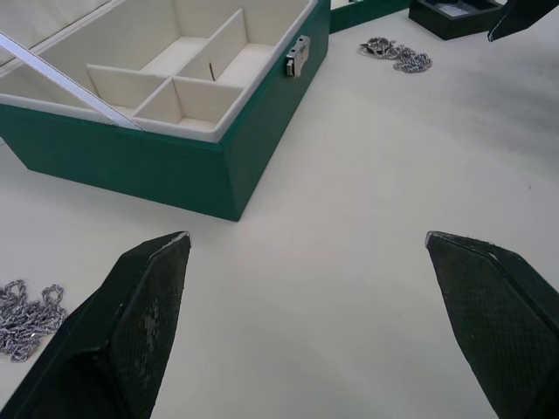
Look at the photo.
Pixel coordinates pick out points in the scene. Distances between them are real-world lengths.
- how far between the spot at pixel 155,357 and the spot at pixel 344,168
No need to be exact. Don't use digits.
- nineteen centimetres
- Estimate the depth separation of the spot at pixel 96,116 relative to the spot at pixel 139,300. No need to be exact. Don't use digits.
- twelve centimetres
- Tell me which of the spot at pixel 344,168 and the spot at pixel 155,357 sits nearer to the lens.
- the spot at pixel 155,357
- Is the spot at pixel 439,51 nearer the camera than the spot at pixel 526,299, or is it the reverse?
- the spot at pixel 526,299
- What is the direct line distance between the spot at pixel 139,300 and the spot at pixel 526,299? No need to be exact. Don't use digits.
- seven centimetres
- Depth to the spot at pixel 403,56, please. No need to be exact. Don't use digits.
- thirty-three centimetres
